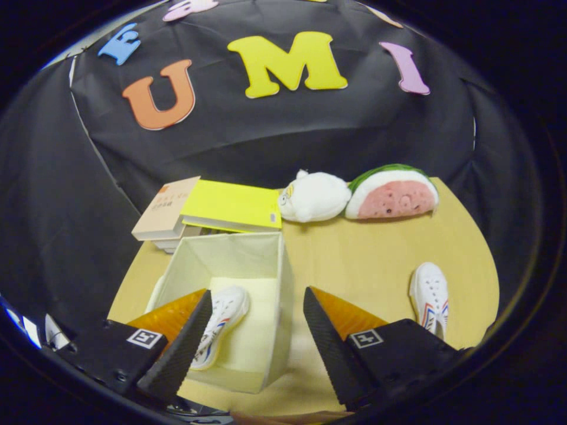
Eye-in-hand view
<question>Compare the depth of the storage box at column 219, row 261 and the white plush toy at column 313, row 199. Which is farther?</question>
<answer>The white plush toy, I'd say.</answer>
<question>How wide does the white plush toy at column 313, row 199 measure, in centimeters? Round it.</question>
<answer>Looks like 18 centimeters.</answer>
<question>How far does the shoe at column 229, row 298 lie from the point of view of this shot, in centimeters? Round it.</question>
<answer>About 32 centimeters from the camera.</answer>
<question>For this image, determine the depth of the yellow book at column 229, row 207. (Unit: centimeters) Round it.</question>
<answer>About 49 centimeters.</answer>
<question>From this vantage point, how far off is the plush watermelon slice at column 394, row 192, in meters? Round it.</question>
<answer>0.38 meters, roughly.</answer>
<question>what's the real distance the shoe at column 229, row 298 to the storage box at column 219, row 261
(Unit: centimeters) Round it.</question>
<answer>Estimated: 9 centimeters.</answer>
